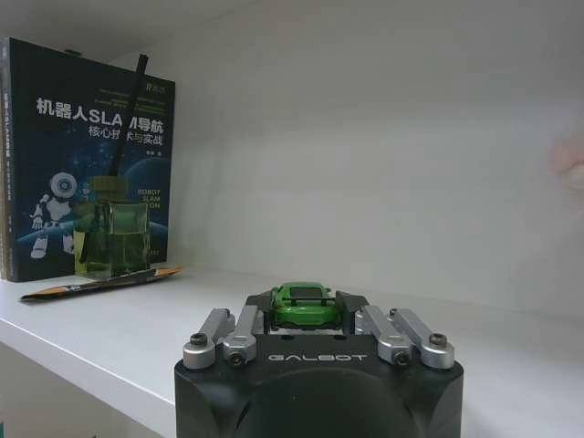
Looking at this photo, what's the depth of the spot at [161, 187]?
That's 50.8 centimeters.
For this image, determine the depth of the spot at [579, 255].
Roughly 25.9 centimeters.
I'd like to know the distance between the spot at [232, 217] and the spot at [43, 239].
21.4 centimeters or so.
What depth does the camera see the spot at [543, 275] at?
Approximately 27.2 centimeters.
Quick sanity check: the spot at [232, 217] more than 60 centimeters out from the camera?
No
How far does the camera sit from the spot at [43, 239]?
Its depth is about 40.0 centimeters.
